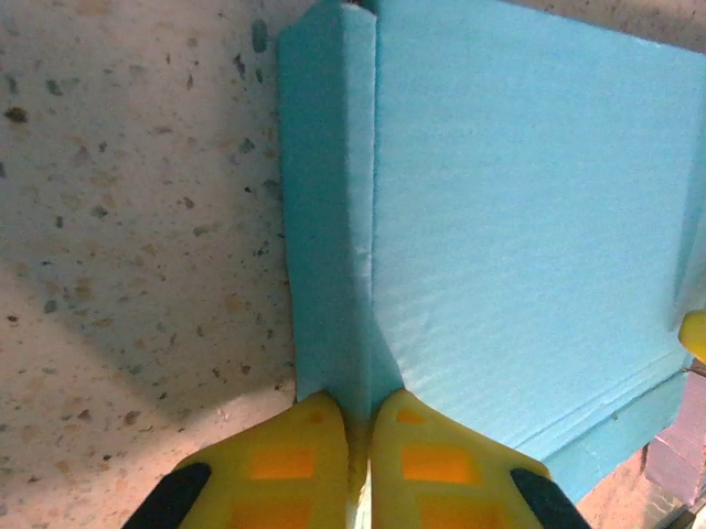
(1) Would you say point column 630, row 198 sits under 22 cm away from the camera?
Solution: yes
(2) Would you say point column 704, row 342 sits under 10 cm away from the camera?
Solution: no
(3) Would you say point column 631, row 492 sits under 14 cm away from the camera?
Solution: no
(4) Would you say point column 472, row 397 sits under 7 cm away from the camera?
Solution: no
(5) Would you say point column 627, row 328 sits under 20 cm away from the camera?
Solution: yes
(6) Would you say point column 562, row 164 sits under 5 cm away from the camera?
Solution: no
